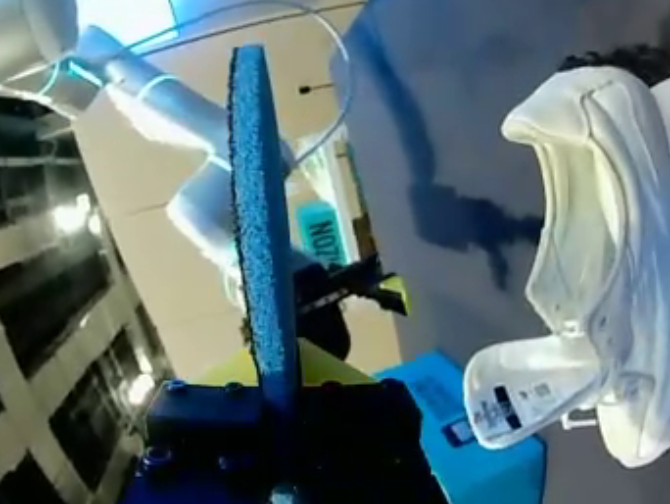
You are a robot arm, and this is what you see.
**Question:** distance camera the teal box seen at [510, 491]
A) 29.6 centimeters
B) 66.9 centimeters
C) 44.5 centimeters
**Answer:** C

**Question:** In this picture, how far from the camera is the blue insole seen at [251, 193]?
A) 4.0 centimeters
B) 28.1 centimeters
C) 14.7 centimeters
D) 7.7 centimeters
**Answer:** D

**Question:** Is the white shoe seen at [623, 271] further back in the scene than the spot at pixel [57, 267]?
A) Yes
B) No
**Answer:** B

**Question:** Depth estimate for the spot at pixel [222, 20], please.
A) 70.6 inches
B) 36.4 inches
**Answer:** A

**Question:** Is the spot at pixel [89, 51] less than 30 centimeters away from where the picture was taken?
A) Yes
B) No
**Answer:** B

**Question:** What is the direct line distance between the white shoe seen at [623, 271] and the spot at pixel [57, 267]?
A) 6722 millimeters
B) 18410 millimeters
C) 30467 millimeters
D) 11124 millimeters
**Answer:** A

